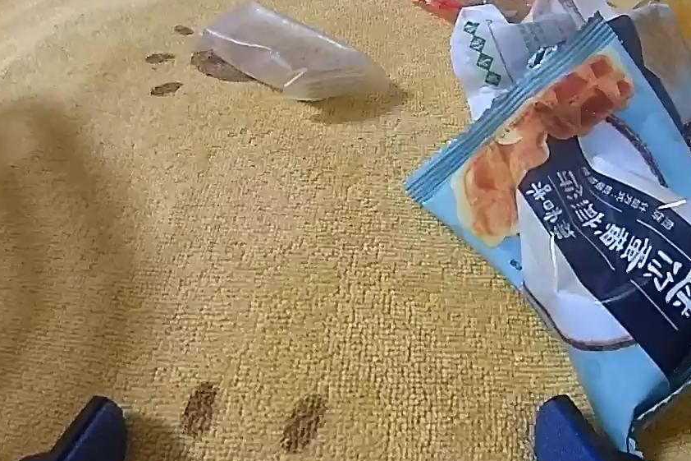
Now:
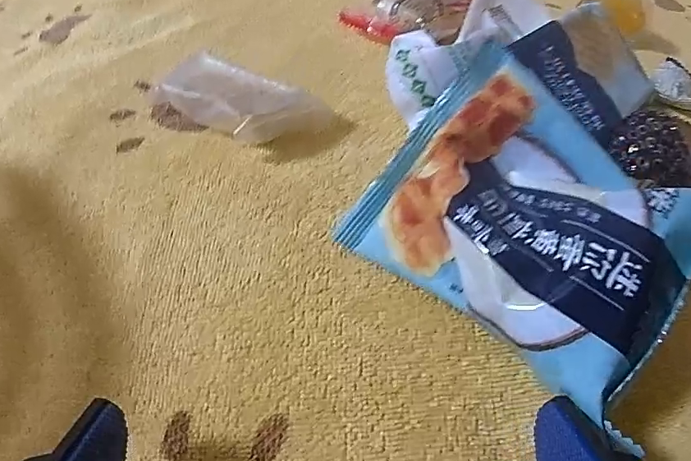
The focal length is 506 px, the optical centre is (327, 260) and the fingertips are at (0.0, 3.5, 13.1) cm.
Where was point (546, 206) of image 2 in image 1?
[622, 201]
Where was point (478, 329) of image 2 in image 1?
[534, 322]
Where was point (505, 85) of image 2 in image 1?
[606, 67]
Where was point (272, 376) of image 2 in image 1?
[311, 352]
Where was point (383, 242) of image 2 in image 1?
[453, 202]
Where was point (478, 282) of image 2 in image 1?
[538, 264]
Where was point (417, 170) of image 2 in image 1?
[499, 135]
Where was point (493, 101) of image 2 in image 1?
[590, 80]
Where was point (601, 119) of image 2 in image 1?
[677, 121]
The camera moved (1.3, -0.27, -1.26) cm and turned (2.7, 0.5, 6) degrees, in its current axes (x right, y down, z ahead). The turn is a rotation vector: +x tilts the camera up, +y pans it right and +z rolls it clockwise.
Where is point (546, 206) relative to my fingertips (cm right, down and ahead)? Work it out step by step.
Match in image 1: (622, 201)
Lens distortion: too large to triangulate
Estimated depth ≈ 11.5 cm
Right of the camera ≈ 5.3 cm
Down from the camera ≈ -1.3 cm
Offset = (right, down, depth) − fingertips = (5.3, -1.3, 11.5) − (0.0, 3.5, 13.1) = (5.3, -4.8, -1.6) cm
Is that point where the fingertips would close? no
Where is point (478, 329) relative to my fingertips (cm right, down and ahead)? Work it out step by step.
Match in image 1: (534, 322)
Lens distortion: too large to triangulate
Estimated depth ≈ 14.2 cm
Right of the camera ≈ 4.4 cm
Down from the camera ≈ 2.0 cm
Offset = (right, down, depth) − fingertips = (4.4, 2.0, 14.2) − (0.0, 3.5, 13.1) = (4.4, -1.5, 1.1) cm
Is that point where the fingertips would close? maybe
